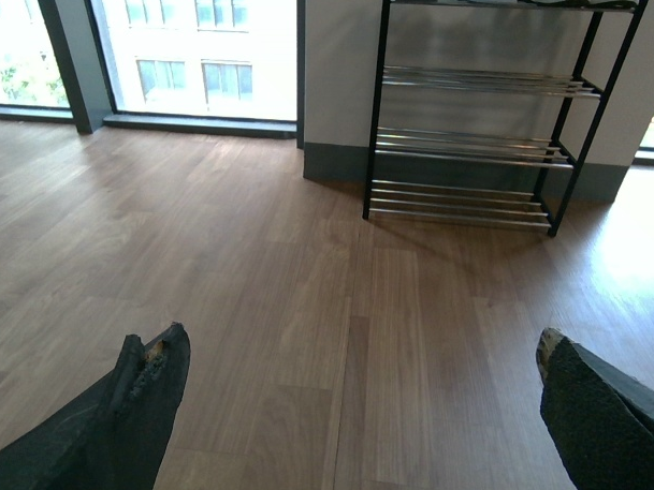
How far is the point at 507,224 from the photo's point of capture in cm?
114.5

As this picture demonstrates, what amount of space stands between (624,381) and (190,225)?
1.120 metres

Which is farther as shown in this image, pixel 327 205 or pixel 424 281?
pixel 327 205

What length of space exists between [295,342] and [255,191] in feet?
2.090

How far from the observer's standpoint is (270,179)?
4.452 ft

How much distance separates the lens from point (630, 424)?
72 millimetres

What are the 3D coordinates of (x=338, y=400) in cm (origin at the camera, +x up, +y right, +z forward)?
(-24.7, 1.9, 67.6)

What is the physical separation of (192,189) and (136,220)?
214 millimetres

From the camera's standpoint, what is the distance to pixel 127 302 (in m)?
0.854

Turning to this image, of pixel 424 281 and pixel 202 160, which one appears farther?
pixel 202 160

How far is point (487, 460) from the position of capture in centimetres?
59.9

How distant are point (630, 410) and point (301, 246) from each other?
3.199ft

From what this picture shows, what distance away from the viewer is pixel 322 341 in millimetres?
780

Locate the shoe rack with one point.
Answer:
(471, 146)

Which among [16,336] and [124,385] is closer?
[124,385]

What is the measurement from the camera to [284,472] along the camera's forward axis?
0.581 meters

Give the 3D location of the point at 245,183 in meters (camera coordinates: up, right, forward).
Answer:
(0.190, -0.254, 1.333)

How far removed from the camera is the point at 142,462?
7.9cm
